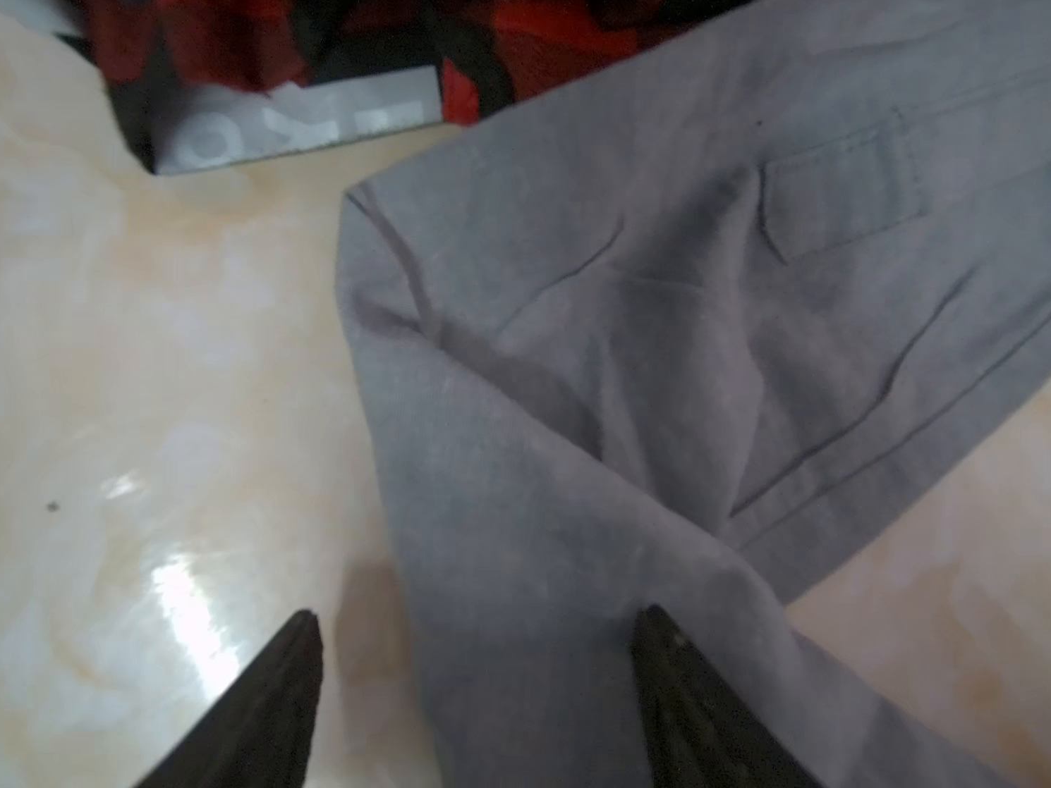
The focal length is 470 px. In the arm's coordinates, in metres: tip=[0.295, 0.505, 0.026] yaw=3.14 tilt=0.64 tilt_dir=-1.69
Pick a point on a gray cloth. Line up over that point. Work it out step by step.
Gray cloth: pixel (715, 292)
Going straight down, the gripper lands at: (463, 613)
Error right in the picture ≈ 0.058 m
Error up in the picture ≈ 0.068 m
Picture right, in the arm's axes = (cos(yaw), sin(yaw)) = (cos(3.14), sin(3.14)) = (-1.000, 0.002)
Picture up, in the arm's axes = (-sin(yaw), cos(yaw)) = (-0.002, -1.000)
Move = error right * picture right + error up * picture up = 0.058 * (-1.000, 0.002) + 0.068 * (-0.002, -1.000) = (-0.058, -0.068) m
Target = tip + move = (0.295, 0.505) + (-0.058, -0.068) = (0.237, 0.437) m
Length of the move = sqrt((-0.058)^2 + (-0.068)^2) = 0.089 m
Already lined up (within 0.02 m)? 0.089 >= 0.02, so no
